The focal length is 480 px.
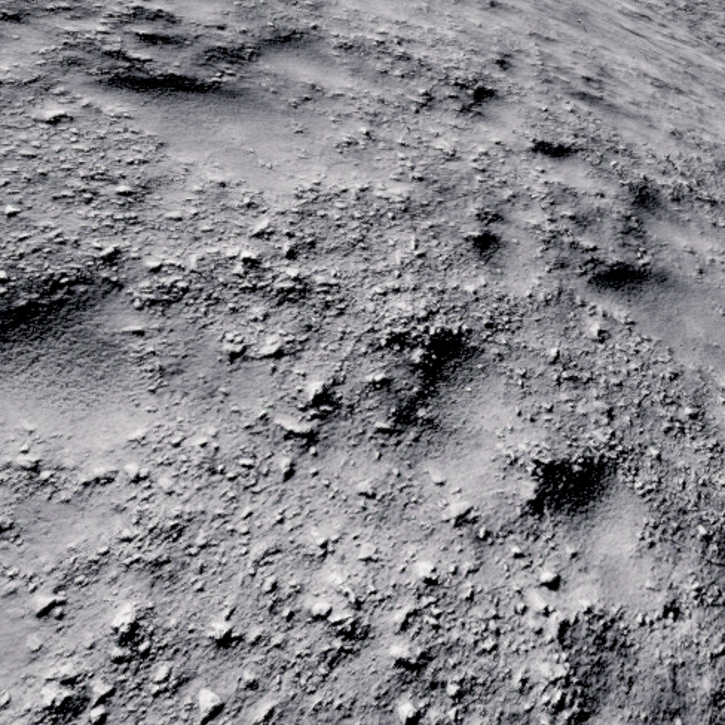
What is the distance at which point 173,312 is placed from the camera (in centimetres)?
259

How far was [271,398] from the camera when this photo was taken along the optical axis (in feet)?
7.97

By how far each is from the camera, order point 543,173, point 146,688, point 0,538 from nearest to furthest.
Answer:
point 146,688 < point 0,538 < point 543,173

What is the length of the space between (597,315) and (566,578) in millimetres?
2202

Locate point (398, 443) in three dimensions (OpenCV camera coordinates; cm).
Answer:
(19, 43, 248)

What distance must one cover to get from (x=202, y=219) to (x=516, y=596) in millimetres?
2817

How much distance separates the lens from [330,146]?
406cm

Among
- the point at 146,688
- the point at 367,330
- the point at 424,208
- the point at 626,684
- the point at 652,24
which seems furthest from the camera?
the point at 652,24

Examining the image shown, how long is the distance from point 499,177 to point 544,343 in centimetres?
202

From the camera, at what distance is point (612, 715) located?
1982 millimetres

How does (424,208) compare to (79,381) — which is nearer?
(79,381)

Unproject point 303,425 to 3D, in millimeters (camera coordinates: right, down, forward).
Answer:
(-298, 325, 2388)

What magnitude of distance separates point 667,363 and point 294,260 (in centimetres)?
292

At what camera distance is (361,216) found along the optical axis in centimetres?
359

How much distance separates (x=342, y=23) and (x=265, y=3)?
34.5 inches

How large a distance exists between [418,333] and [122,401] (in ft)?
5.64

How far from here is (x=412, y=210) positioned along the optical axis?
151 inches

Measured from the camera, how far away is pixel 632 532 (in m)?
2.60

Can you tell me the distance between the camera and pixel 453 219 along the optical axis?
392 cm

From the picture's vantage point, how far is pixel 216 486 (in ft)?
6.81

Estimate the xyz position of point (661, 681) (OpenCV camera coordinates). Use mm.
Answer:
(1393, 1487, 2139)

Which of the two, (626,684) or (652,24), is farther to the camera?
(652,24)
